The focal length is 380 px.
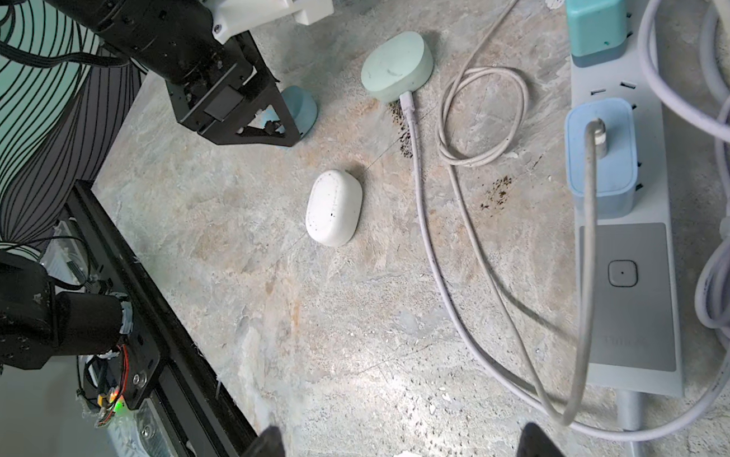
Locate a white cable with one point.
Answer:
(418, 171)

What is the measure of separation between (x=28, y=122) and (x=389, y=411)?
63.3cm

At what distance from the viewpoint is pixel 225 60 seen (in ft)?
0.89

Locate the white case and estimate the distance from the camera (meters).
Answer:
(332, 208), 0.300 meters

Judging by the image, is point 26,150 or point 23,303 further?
point 26,150

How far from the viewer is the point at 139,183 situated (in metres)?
0.54

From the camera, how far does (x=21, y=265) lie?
394mm

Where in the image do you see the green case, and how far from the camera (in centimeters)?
(396, 66), 29.7 centimeters

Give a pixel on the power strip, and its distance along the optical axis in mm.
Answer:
[629, 304], 174 mm

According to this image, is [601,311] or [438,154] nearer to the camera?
[601,311]

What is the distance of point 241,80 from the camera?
27.5 centimetres

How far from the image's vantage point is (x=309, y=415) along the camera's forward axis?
0.30 m

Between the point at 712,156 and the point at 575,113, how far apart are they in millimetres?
97

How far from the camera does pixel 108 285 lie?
0.50m

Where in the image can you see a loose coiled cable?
(480,116)

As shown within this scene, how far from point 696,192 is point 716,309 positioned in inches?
2.50

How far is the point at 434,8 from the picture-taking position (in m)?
0.32

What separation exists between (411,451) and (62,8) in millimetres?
326

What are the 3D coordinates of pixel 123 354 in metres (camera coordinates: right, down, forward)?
(-0.264, 0.130, 0.437)

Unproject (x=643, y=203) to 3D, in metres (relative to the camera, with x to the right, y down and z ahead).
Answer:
(0.141, -0.012, 0.180)

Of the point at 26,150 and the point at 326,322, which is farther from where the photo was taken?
the point at 26,150

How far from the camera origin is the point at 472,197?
26.6 centimetres
